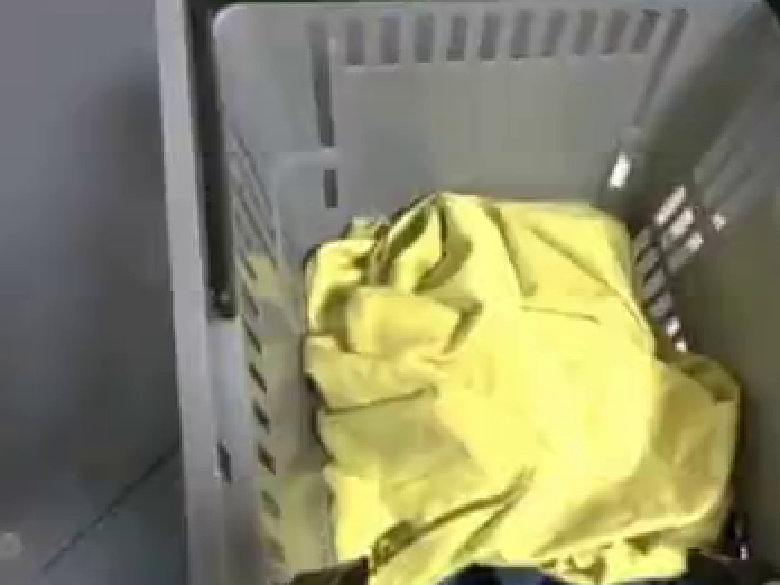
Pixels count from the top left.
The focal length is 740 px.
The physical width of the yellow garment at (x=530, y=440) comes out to 23.2 cm.
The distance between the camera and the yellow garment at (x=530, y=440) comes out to 40.1 cm.
